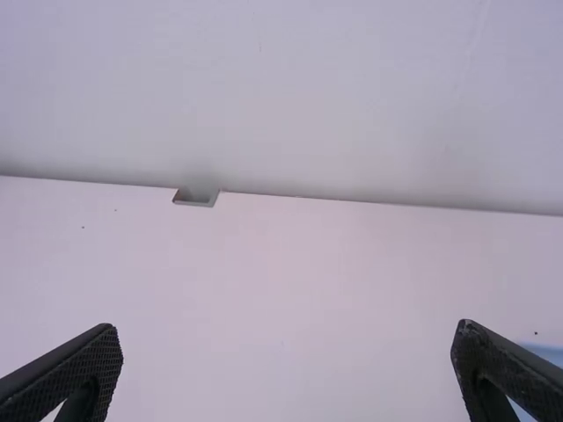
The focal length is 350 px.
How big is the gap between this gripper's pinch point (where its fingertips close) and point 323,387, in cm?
25.8

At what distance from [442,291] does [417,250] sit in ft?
0.191

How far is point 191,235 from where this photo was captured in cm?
45.6

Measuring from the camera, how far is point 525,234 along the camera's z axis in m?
0.415

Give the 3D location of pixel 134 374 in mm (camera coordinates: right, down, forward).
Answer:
(-147, 157, 338)

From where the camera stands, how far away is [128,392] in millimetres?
327

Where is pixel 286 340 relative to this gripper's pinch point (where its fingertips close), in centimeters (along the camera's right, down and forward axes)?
(0.3, 9.3, 25.5)

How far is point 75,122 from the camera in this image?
19.32 inches

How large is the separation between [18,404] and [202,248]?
0.382 meters

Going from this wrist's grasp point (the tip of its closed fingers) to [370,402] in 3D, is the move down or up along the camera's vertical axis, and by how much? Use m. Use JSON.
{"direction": "down", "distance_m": 0.132}

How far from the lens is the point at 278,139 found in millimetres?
447

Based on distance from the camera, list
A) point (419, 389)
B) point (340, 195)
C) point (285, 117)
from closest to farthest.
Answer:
point (419, 389)
point (285, 117)
point (340, 195)

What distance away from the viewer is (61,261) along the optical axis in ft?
1.447

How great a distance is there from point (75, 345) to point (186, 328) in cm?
30.9

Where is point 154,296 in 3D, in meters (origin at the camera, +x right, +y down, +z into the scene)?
(-0.148, 0.094, 0.396)

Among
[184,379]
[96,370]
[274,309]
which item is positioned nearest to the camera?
[96,370]

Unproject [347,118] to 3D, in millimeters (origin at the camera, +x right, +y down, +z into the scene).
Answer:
(77, -114, 406)

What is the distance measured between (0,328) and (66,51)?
1.083 feet

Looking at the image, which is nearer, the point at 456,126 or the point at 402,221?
the point at 456,126

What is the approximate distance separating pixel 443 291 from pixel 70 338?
407 mm

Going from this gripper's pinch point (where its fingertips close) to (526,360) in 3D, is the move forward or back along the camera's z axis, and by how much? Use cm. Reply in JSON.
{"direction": "back", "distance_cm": 2.6}

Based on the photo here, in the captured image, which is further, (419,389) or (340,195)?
(340,195)

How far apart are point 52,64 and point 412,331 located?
20.66 inches

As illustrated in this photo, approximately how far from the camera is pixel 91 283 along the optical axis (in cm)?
41.5

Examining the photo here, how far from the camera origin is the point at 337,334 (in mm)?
350

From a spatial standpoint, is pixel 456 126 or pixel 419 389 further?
pixel 456 126

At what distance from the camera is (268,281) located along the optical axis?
15.68 inches
